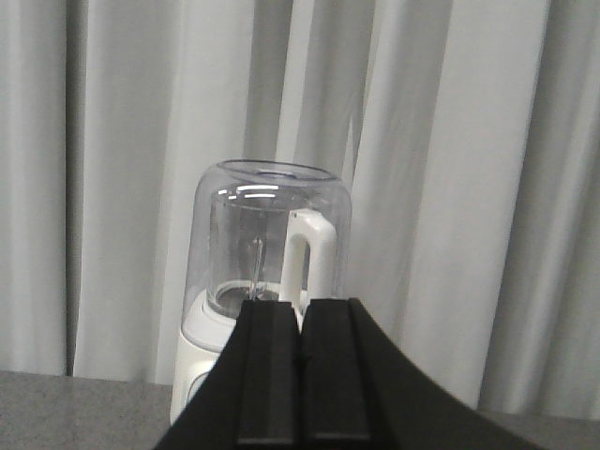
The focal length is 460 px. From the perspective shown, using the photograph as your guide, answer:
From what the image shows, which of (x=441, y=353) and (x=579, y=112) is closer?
(x=579, y=112)

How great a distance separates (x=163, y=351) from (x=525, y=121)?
0.62 metres

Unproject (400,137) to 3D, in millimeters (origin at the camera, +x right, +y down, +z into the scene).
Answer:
(147, -107, 669)

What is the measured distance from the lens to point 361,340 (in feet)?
0.30

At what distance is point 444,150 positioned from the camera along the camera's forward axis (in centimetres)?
68.0

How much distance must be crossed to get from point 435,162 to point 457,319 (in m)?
0.24

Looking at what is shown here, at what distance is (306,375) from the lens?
82 mm

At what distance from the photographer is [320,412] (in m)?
0.07

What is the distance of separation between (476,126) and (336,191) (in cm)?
25.7

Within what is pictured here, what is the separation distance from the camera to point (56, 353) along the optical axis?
0.71 metres

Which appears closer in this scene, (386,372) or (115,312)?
(386,372)

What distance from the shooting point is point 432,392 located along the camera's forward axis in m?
0.07

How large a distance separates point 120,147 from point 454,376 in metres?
0.61

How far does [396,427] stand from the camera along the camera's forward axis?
6.5 centimetres

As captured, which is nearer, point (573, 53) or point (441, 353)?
point (573, 53)

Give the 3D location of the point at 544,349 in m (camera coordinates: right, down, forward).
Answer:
(0.388, 0.218, 0.741)

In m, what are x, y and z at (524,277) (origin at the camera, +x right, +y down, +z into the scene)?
(0.345, 0.102, 0.716)

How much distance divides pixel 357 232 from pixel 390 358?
599 millimetres

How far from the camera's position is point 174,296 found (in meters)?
0.69

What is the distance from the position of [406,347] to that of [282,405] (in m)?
0.70

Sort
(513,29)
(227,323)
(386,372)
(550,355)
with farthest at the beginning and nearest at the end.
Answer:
(550,355) > (513,29) > (227,323) > (386,372)

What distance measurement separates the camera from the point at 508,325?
0.74m

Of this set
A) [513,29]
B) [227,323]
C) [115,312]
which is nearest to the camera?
[227,323]
